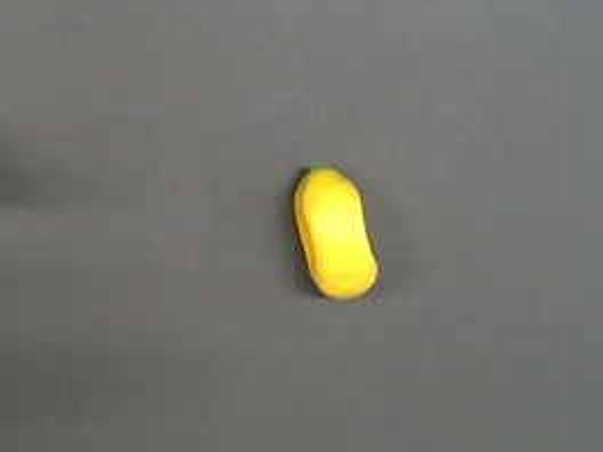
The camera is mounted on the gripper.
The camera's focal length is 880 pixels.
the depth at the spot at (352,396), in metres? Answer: about 0.638 m
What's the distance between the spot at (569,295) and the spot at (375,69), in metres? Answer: about 0.210 m
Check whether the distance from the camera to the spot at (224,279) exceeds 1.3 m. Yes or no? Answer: no
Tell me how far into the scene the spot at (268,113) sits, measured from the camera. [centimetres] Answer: about 58.3 cm
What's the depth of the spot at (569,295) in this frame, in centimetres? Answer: about 64.3 cm
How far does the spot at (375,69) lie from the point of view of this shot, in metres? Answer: about 0.587 m
